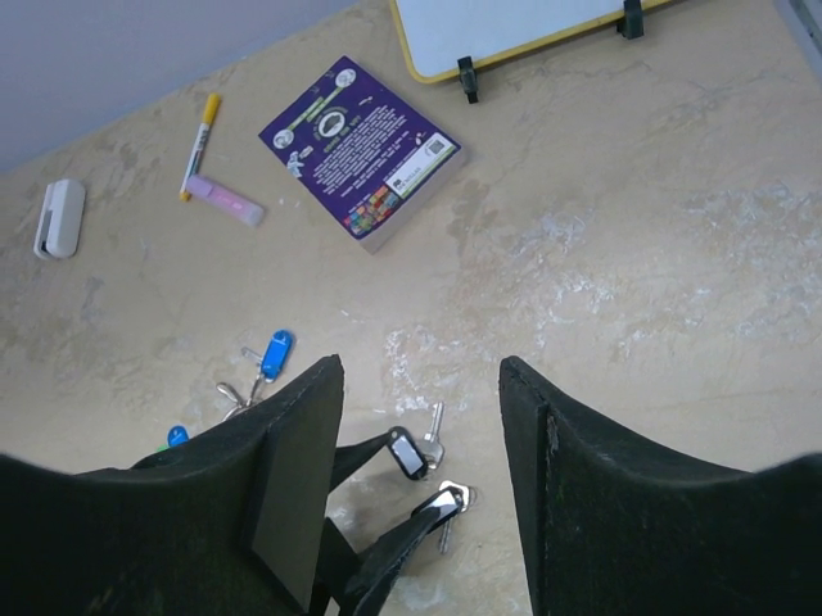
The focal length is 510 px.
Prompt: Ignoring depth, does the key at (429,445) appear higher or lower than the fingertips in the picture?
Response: lower

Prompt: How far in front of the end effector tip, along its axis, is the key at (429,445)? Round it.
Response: roughly 9 cm

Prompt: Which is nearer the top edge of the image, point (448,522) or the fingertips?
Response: the fingertips

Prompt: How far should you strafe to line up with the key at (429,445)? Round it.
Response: right: 1 cm

